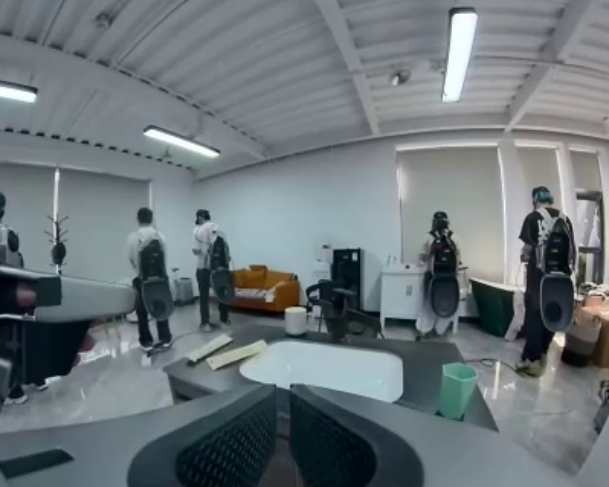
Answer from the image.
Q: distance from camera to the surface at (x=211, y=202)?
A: 4532 millimeters
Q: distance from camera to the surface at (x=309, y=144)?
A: 3629 millimeters
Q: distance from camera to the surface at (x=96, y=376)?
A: 1396 millimeters
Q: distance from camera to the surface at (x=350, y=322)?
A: 1742 millimeters
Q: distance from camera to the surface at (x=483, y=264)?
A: 2888 millimeters
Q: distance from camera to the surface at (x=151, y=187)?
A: 3822 millimeters
